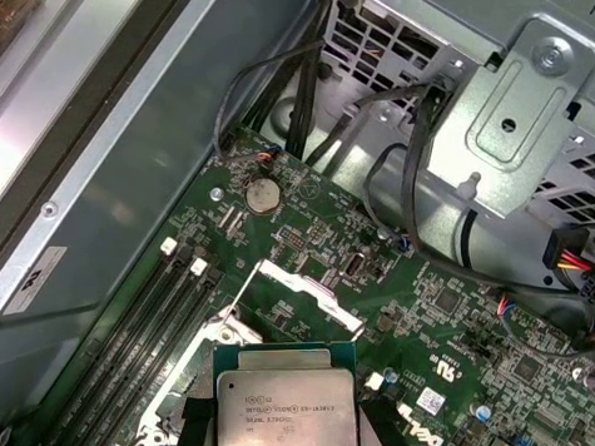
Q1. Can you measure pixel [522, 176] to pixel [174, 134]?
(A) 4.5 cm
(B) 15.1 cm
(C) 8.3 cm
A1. (B)

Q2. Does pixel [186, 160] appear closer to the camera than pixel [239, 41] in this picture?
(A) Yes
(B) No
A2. (B)

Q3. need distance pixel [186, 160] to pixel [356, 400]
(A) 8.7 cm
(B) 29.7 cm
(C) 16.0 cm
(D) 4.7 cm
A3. (C)

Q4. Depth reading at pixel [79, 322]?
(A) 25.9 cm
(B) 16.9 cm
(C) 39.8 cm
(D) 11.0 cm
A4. (A)

